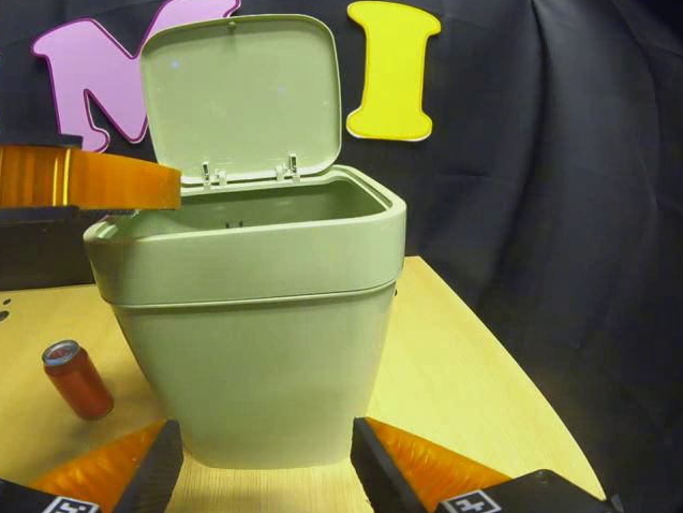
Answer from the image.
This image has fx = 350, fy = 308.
Query: distance from camera to the spot at pixel (361, 248)? [millimeters] No need to be exact.
Result: 171 mm
Query: what depth is the desktop located at (486, 367) at
[millimeters] No need to be exact.
Result: 424 mm
Query: how far is the pop can located at (78, 380) from the spot at pixel (283, 45) in real life
[millimeters] No need to be exact.
Result: 468 mm
Query: What's the camera depth reading for the spot at pixel (366, 280)? [millimeters] No need to be exact.
Result: 179 mm
Query: What's the camera's distance to the pop can located at (78, 380)? [millimeters] No need to be exact.
Result: 288 mm
Query: Relative to the camera, is the garbage bin located at (261, 312) nearer than the spot at pixel (480, 338)? Return a boolean.
Result: true
